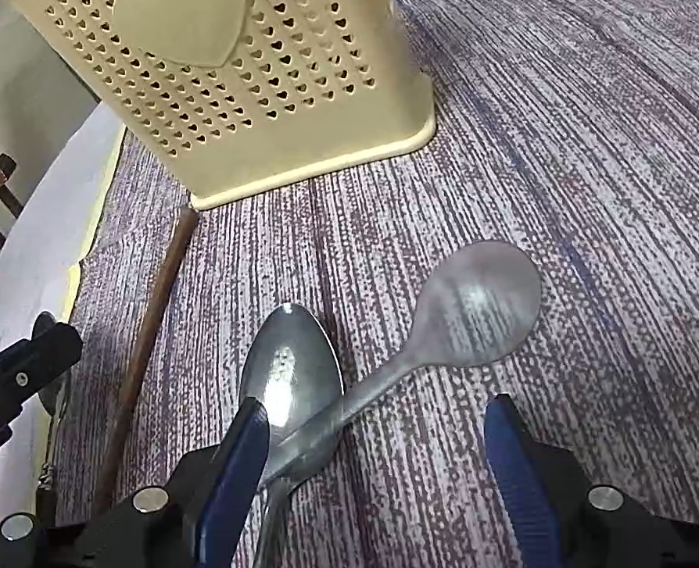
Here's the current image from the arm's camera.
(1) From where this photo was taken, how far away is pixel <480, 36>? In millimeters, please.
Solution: About 238 millimeters from the camera.
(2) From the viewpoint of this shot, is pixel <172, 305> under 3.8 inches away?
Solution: no
